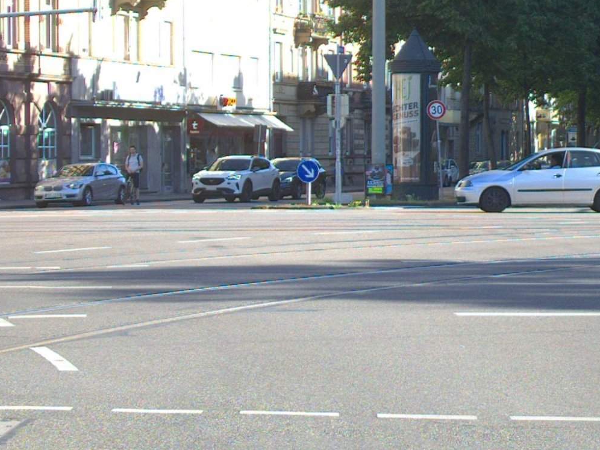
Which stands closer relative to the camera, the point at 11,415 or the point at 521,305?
the point at 11,415

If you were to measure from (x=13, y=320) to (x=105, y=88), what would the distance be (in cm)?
6217

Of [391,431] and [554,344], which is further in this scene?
[554,344]

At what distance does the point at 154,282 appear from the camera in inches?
802

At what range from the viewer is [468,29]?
2766 inches

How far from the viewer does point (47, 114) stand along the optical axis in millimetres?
73893

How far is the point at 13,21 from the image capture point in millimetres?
71965

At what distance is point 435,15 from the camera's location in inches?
2832

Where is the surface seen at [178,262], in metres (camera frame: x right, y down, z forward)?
(-1.38, 0.43, 23.65)

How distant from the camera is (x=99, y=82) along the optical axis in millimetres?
77602

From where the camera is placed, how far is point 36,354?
543 inches

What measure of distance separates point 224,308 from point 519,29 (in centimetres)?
5724

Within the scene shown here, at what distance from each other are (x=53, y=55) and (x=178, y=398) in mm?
63256

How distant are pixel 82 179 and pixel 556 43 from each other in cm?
1863

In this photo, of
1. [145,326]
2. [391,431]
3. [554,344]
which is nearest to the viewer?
[391,431]

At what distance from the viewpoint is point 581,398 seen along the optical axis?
11.9m

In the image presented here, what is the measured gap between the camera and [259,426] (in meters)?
10.6

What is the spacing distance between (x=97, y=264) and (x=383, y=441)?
14.0m

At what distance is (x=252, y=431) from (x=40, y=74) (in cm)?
6394

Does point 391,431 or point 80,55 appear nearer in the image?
point 391,431

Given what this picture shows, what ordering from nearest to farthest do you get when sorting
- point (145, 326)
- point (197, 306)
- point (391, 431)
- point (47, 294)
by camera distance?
point (391, 431) → point (145, 326) → point (197, 306) → point (47, 294)

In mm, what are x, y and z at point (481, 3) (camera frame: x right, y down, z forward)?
(5957, -7214, 67518)

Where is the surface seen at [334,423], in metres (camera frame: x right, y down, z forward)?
(0.18, 1.02, 10.64)
